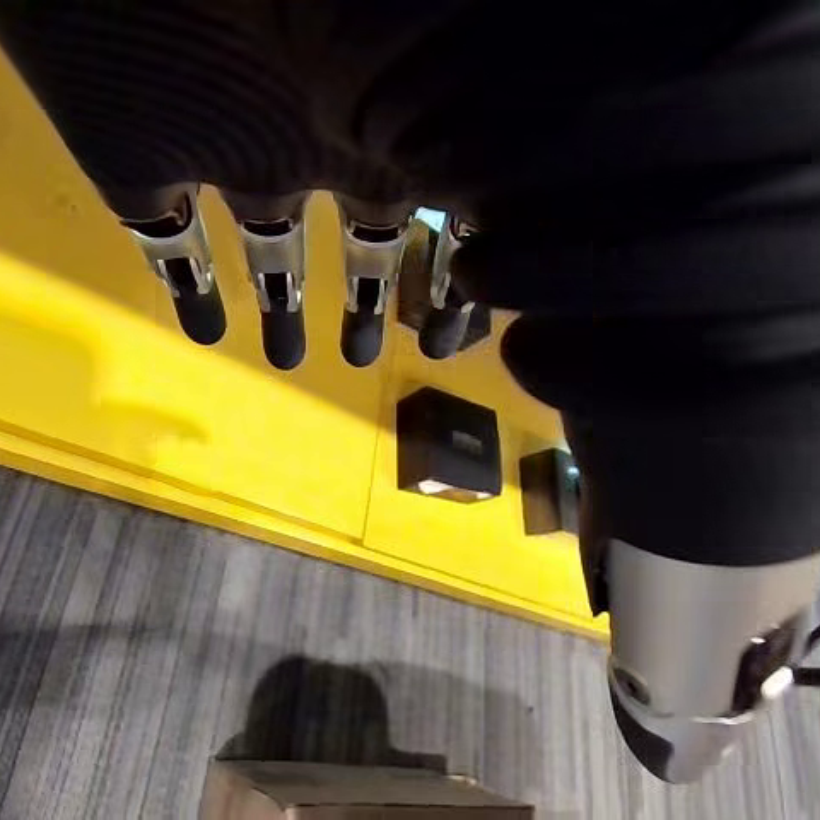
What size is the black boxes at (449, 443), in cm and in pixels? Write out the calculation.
Physical span ≈ 12.7 cm
Endpoints: (449, 393), (449, 497)
Span in the image = 497 - 393 = 104 px
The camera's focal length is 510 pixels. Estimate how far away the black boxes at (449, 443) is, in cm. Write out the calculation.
Distance = focal length * physical span / span in the image = 510 * 12.7 / 104 = 62.3 cm
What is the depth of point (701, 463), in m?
0.065
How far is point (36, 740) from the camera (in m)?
0.476
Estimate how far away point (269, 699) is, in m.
0.599
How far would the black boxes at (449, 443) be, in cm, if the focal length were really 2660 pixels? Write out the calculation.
Distance = focal length * physical span / span in the image = 2660 * 12.7 / 104 = 324.8 cm
